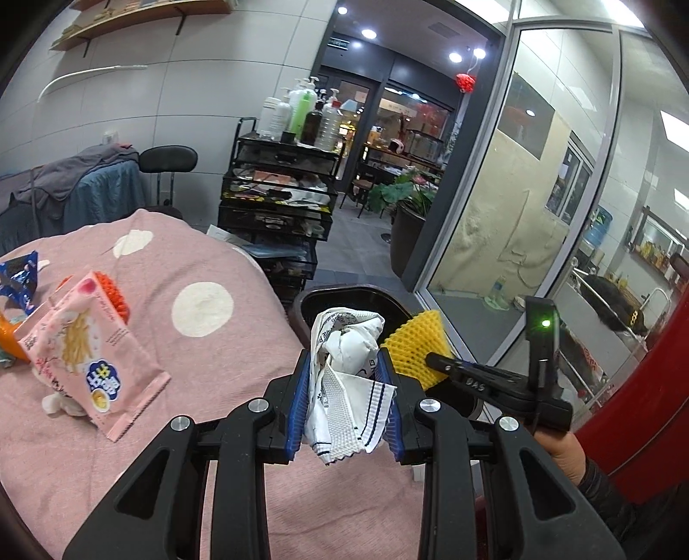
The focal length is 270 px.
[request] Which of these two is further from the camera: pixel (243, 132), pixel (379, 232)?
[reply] Pixel (379, 232)
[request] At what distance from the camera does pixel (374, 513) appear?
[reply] ~13 cm
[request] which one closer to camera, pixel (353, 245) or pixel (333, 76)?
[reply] Pixel (353, 245)
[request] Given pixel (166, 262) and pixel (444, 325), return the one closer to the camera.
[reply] Pixel (166, 262)
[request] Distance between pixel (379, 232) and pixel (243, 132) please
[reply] ~225 cm
